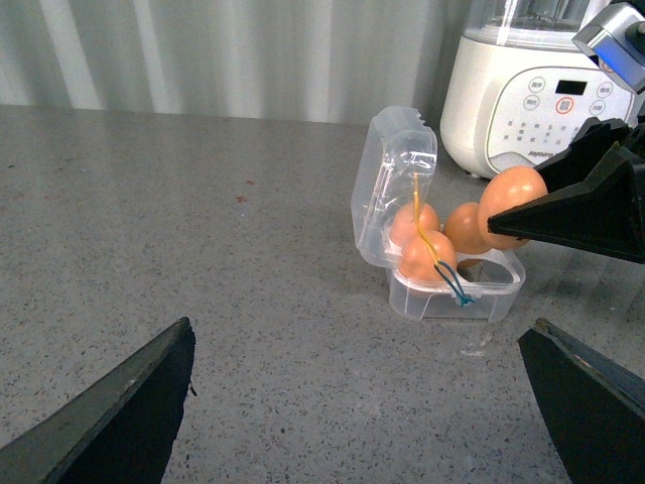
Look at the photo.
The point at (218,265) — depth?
35.4cm.

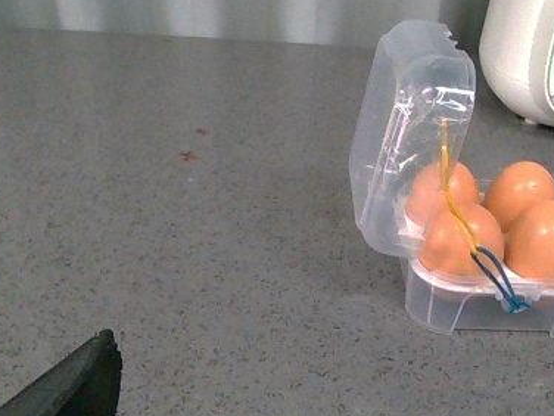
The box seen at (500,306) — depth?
29.0cm.

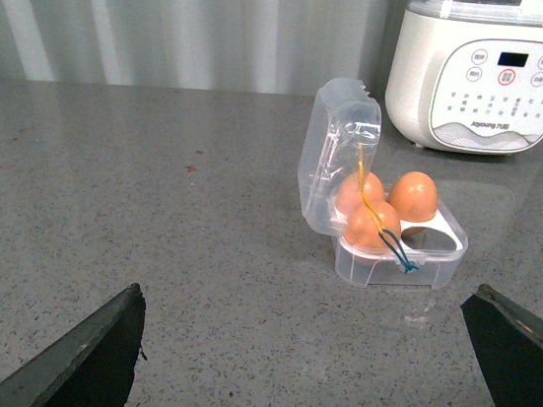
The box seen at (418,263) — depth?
28.8cm.

